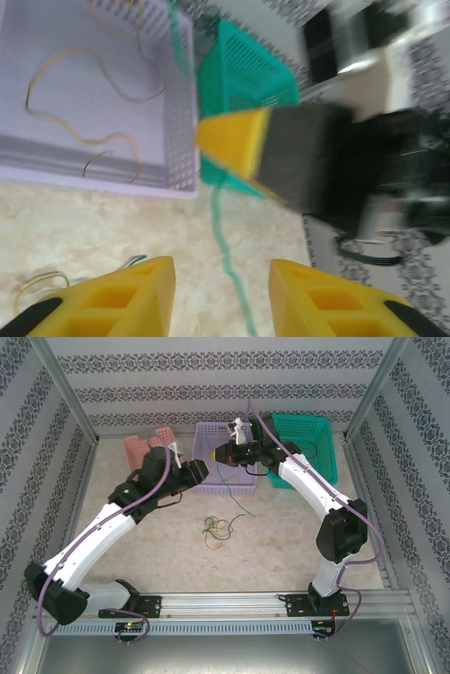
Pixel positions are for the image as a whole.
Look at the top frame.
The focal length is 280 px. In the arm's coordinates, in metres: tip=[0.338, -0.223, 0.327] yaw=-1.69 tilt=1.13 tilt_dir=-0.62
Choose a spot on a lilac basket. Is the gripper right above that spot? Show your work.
Lilac basket: at (184, 126)
Where the gripper would land: (14, 292)
Gap right in the image ≈ 0.148 m
Gap up in the image ≈ 0.251 m
Image right, in the arm's axes = (cos(yaw), sin(yaw)) = (cos(-1.69), sin(-1.69)) = (-0.119, -0.993)
Image up, in the arm's axes = (-sin(yaw), cos(yaw)) = (0.993, -0.119)
Move = gap right × image right + gap up × image up = 0.148 × (-0.119, -0.993) + 0.251 × (0.993, -0.119) = (0.232, -0.177) m
Goal = tip + move = (0.338, -0.223) + (0.232, -0.177) = (0.570, -0.400) m
Distance to move = √(0.232² + (-0.177)²) = 0.292 m
Lined up (within 0.02 m)? 0.292 ≥ 0.02, so no
